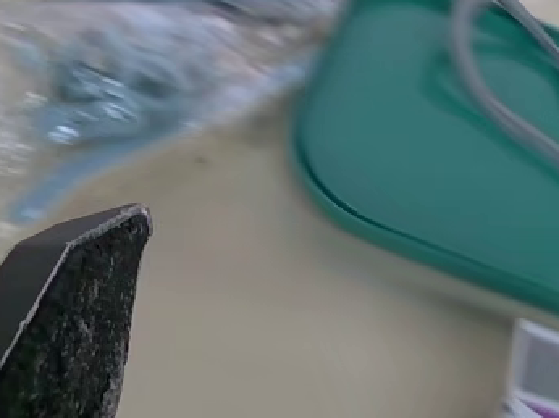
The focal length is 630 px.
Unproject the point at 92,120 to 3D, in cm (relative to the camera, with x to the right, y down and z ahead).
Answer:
(-8.0, -3.9, 27.5)

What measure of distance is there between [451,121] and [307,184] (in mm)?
92

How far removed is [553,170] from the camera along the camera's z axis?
0.30 m

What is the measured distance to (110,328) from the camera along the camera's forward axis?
0.09m

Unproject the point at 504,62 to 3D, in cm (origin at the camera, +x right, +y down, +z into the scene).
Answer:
(12.8, -8.4, 35.0)

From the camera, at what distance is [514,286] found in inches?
9.95

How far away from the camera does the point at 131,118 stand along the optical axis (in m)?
0.26

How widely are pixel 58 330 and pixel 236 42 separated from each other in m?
0.23

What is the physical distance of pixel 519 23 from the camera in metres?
0.37

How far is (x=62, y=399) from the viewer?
70mm

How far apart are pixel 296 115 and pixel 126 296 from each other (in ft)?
0.67

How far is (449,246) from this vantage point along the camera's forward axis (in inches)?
10.21

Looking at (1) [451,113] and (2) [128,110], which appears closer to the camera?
(2) [128,110]

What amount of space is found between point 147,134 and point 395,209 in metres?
0.11

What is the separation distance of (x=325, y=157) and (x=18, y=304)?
0.718 feet

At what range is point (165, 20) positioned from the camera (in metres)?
0.29

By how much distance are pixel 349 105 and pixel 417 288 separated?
96 millimetres

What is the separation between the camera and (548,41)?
1.165ft

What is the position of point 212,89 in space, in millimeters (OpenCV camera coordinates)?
(-28, -50, 263)
